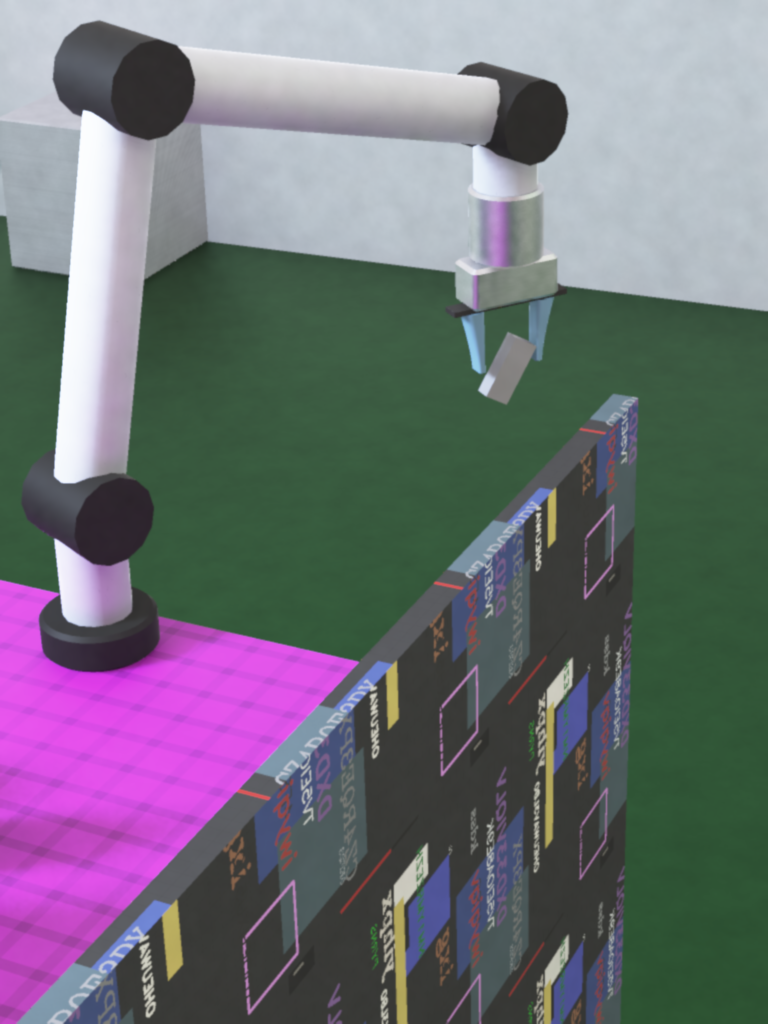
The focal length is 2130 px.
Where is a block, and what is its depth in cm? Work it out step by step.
Position in the image: (507, 368)
Edge pixels: (492, 398), (522, 338)
Size in the image = √((522 - 492)² + (398 - 338)²) = 67 px
True size ≈ 6.5 cm
Depth = focal length · true size / size in the image = 2130 · 6.5 / 67 = 206.6 cm
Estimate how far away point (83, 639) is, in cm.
181.7
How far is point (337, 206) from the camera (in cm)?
457.5
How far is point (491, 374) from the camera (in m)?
2.08
